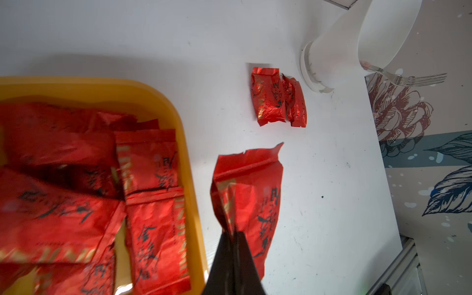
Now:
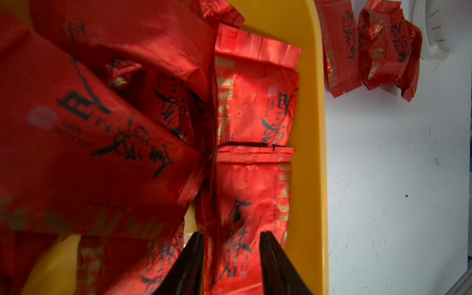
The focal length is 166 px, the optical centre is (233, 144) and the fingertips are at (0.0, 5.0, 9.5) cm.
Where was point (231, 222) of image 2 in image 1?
[140, 242]
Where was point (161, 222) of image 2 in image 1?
[91, 249]
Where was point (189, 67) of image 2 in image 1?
[96, 158]
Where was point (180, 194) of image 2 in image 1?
[106, 229]
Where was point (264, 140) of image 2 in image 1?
[160, 185]
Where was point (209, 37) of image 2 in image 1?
[110, 139]
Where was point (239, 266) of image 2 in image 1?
[150, 270]
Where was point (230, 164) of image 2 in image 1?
[137, 205]
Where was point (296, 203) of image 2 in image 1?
[189, 221]
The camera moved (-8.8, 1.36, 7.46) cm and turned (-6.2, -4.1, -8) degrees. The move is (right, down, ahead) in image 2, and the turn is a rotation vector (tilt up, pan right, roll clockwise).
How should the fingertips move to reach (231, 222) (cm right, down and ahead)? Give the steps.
In image 1: (140, 242)
Lens distortion: small
Without the rotation = (140, 242) rotated by (6.2, 4.1, 8) degrees = (149, 205)
Shift in x = 149 - 231 = -82 px
Pixels from centre = 149 - 233 = -84 px
Depth = (focal length * move right - pixels from centre * move ahead) / shift = (166 * (-8.8) - (-84) * 7.46) / (-82) = (-1460.8 - (-626.64)) / (-82) = -834.16 / (-82) = 10.2 cm
Right of the camera ~ -0.1 cm
Down from the camera ~ 4.5 cm
From the fingertips = (right, down, depth) - fingertips = (-0.1, 4.5, 10.2) - (0.0, 5.0, 9.5) = (-0.1, -0.5, 0.7) cm
Would closing now pinch that exact spot? maybe
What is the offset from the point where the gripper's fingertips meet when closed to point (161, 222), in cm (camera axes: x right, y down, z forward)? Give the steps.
In image 1: (91, 249)
Lens distortion: small
Without the rotation = (91, 249) rotated by (6.2, 4.1, 8) degrees = (106, 203)
Shift in x = 106 - 161 = -55 px
Pixels from centre = 106 - 233 = -127 px
Depth = (focal length * move right - pixels from centre * move ahead) / shift = (166 * (-8.8) - (-127) * 7.46) / (-55) = (-1460.8 - (-947.42)) / (-55) = -513.38 / (-55) = 9.3 cm
Right of the camera ~ -4.1 cm
Down from the camera ~ 4.1 cm
From the fingertips = (right, down, depth) - fingertips = (-4.1, 4.1, 9.3) - (0.0, 5.0, 9.5) = (-4.1, -0.9, -0.2) cm
Would closing now pinch that exact spot? maybe
